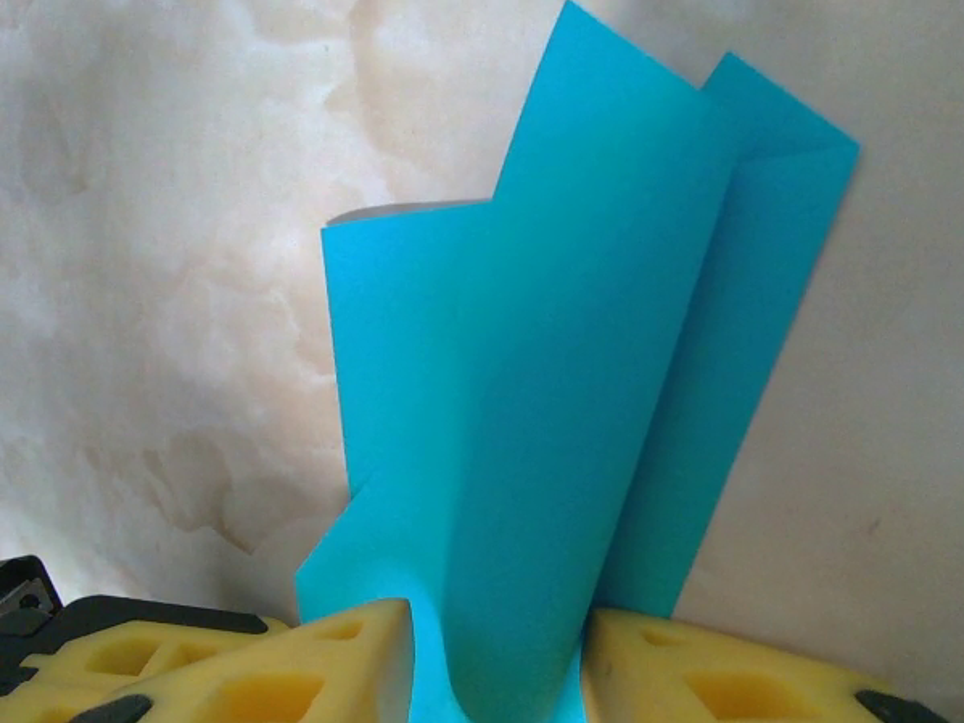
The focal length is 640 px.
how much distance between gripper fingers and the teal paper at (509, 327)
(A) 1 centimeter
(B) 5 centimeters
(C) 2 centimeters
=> B
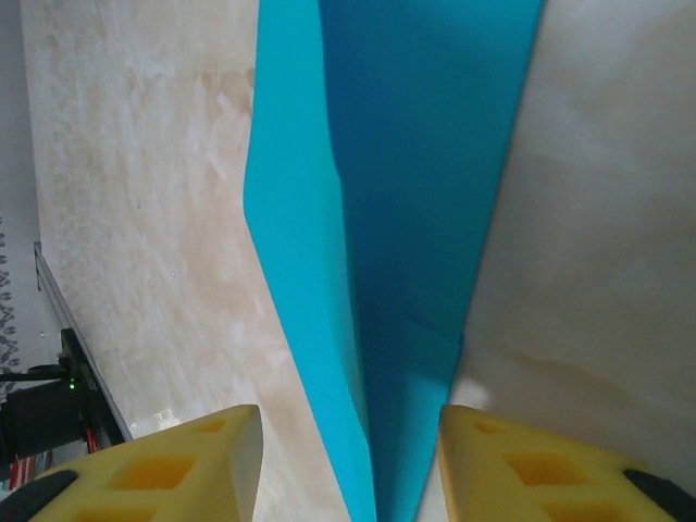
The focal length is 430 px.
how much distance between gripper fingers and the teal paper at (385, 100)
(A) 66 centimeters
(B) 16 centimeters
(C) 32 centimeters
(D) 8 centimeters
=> D
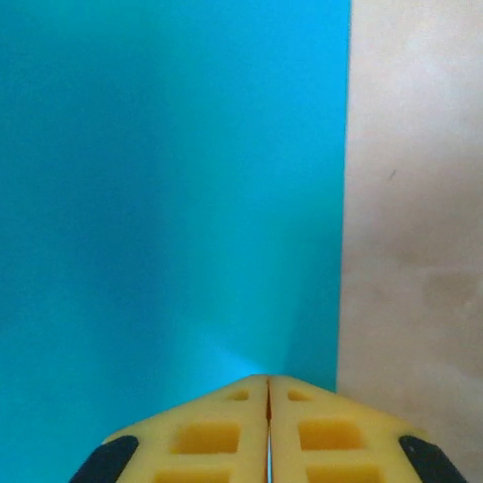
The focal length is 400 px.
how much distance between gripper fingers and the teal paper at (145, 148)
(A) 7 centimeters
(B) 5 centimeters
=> A
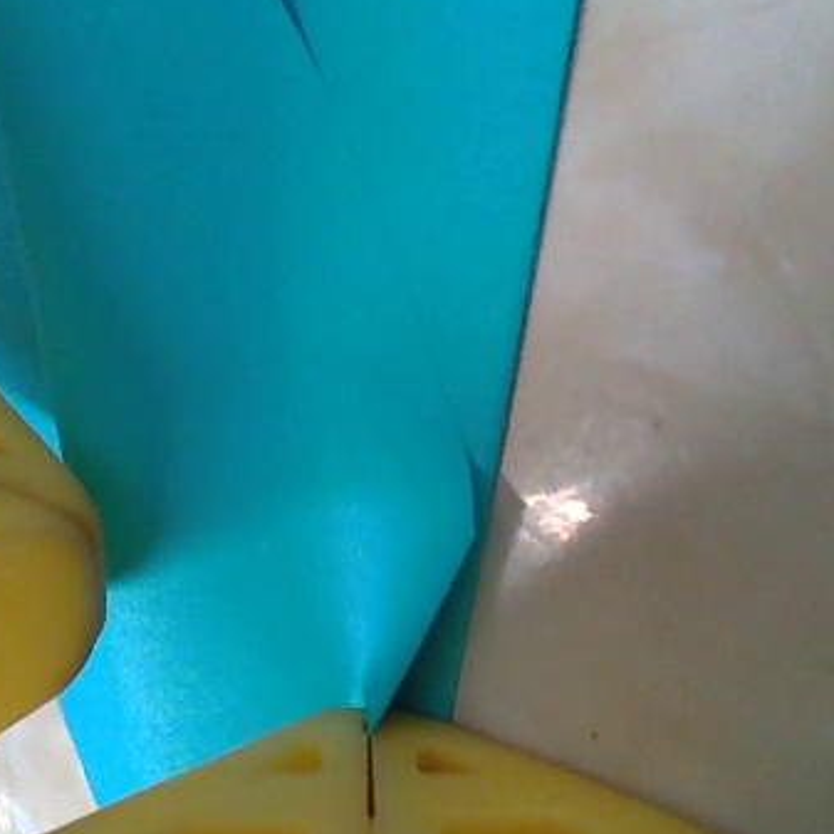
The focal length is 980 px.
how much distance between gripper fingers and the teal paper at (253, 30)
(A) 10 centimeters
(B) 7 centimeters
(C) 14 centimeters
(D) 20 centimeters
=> B
